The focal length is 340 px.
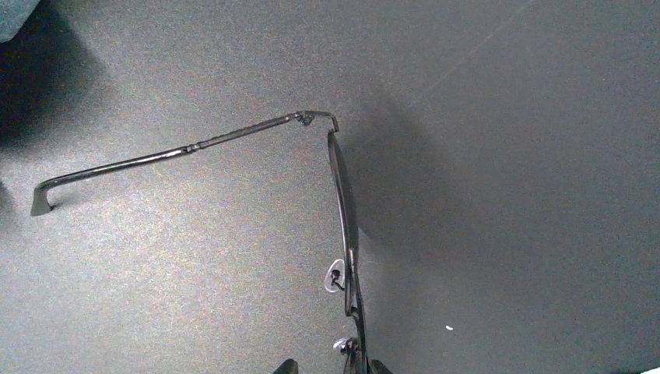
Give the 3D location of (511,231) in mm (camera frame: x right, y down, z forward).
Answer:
(83, 19, 149)

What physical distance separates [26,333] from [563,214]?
0.256 meters

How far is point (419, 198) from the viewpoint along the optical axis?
0.149 meters

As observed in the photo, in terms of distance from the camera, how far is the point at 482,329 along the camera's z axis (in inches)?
6.08

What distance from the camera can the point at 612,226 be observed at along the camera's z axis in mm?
148

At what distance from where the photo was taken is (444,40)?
0.464 feet

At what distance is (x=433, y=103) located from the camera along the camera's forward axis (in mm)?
144

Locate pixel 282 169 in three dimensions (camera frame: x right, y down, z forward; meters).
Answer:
(-0.019, -0.008, 0.149)

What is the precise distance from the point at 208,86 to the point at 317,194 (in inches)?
2.62

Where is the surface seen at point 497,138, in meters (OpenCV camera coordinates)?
(0.074, -0.022, 0.145)

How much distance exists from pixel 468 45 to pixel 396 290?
11.1 centimetres

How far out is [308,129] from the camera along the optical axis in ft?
0.482

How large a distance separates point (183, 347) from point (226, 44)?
14.1cm

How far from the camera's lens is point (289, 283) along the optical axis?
15.4 centimetres

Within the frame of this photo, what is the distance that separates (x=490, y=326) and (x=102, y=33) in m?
0.217

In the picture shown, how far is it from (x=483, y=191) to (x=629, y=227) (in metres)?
0.067

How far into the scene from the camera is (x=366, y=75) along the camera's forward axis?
0.144m

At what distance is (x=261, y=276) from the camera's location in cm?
15.4
